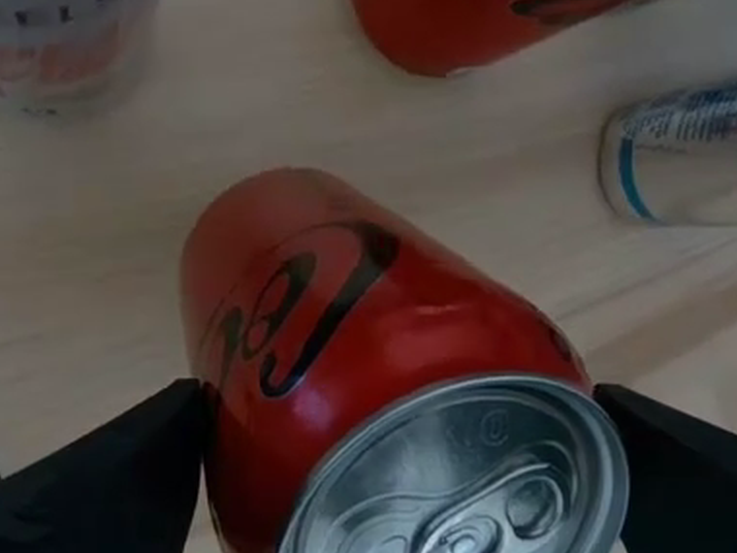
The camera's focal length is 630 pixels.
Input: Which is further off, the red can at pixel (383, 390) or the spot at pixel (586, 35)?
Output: spot at pixel (586, 35)
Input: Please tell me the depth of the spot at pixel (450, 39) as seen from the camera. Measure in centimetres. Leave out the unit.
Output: 19.2
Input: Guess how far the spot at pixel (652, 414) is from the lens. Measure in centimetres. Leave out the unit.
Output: 9.2
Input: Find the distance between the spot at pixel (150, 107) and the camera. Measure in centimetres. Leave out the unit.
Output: 19.5
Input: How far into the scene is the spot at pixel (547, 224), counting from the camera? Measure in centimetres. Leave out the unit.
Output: 25.6
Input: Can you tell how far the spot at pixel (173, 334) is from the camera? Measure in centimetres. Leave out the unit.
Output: 20.3
